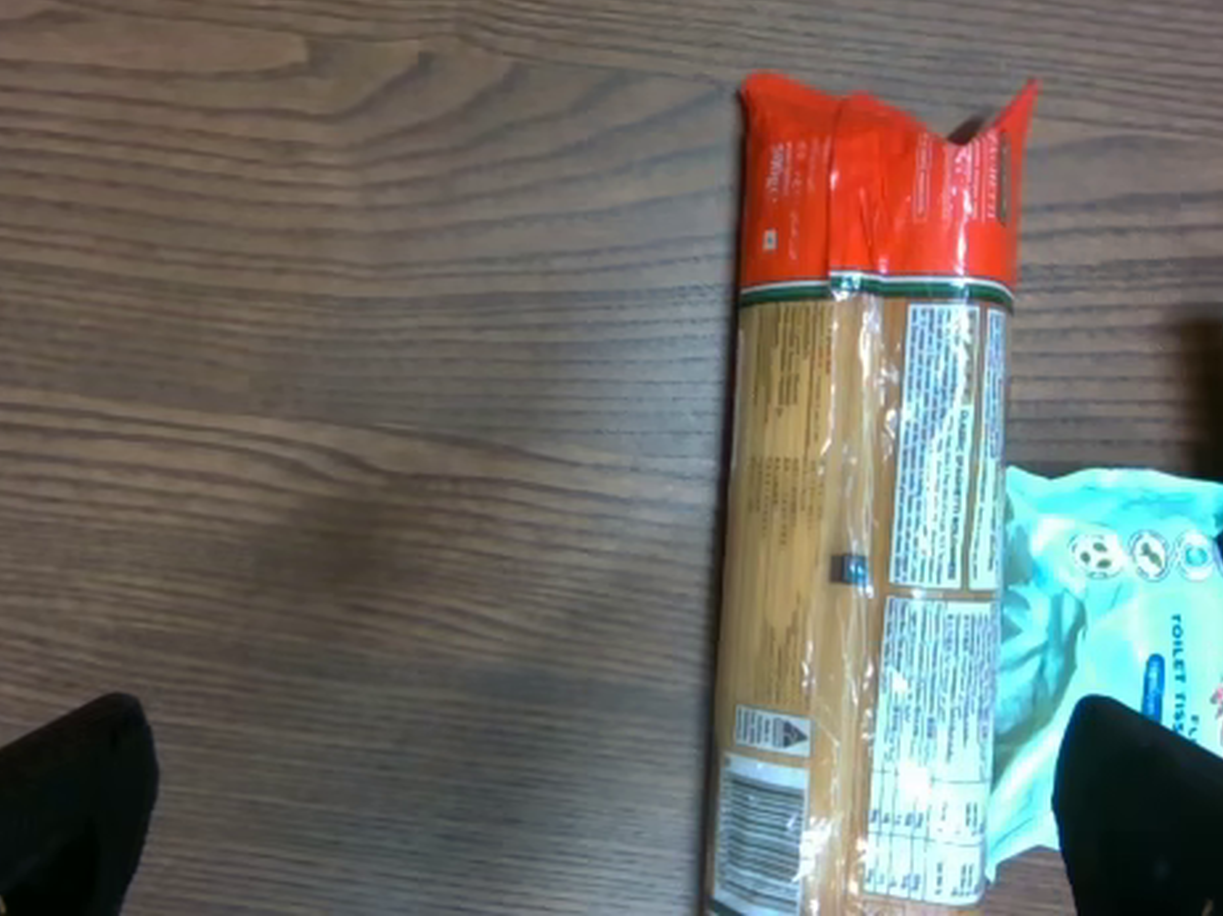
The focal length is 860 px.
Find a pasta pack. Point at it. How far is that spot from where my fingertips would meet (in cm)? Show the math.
Where the fingertips would meet: pixel (580, 748), depth ≈ 9.5 cm
Pasta pack: pixel (866, 496), depth ≈ 22.8 cm
Forward = object depth − fingertip depth = 22.8 − 9.5 = 13.3 cm
Right of the fingertips ≈ 7.5 cm
Down from the fingertips ≈ -2.0 cm
Straight-line distance = √(forward² + right² + down²) = √(13.3² + 7.5² + (-2.0)²) = 15.4 cm
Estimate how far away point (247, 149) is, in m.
0.273
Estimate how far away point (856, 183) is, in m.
0.234
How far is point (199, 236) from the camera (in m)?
0.272
